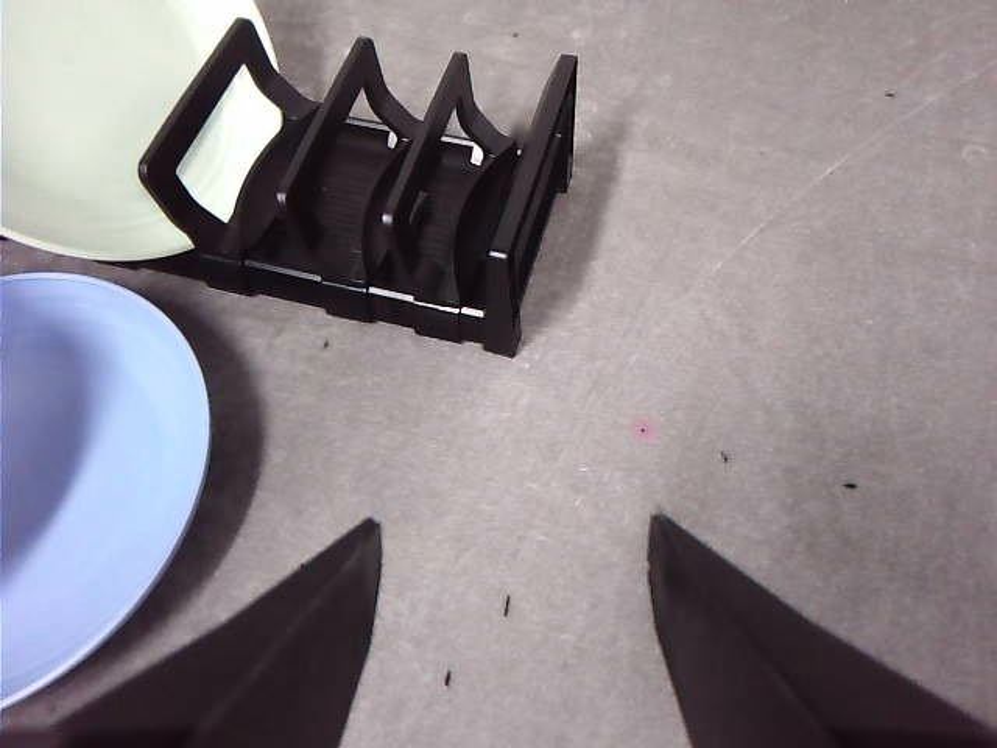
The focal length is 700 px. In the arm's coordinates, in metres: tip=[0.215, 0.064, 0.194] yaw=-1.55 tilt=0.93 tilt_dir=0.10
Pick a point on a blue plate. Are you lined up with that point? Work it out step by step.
Blue plate: at (105, 427)
Where the gripper would land if lowered vertically: (553, 687)
Offset right in the image ≈ -0.200 m
Offset up in the image ≈ 0.104 m
Image right, in the arm's axes = (cos(yaw), sin(yaw)) = (cos(-1.55), sin(-1.55)) = (0.021, -1.000)
Image up, in the arm's axes = (-sin(yaw), cos(yaw)) = (1.000, 0.021)
Move = offset right × image right + offset up × image up = -0.200 × (0.021, -1.000) + 0.104 × (1.000, 0.021) = (0.100, 0.202) m
New position = tip + move = (0.215, 0.064) + (0.100, 0.202) = (0.315, 0.266) m
Distance to move = √(0.100² + 0.202²) = 0.225 m
Lined up (within 0.02 m)? 0.225 ≥ 0.02, so no
